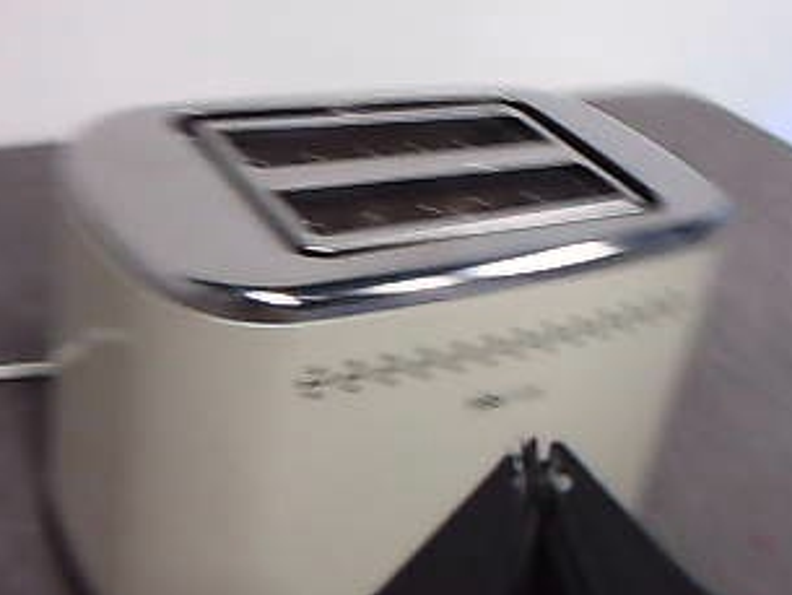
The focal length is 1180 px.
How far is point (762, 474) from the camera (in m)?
0.64
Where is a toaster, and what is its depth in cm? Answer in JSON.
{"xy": [331, 302], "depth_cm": 36.6}
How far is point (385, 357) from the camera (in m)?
0.39
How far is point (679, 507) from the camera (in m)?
0.60
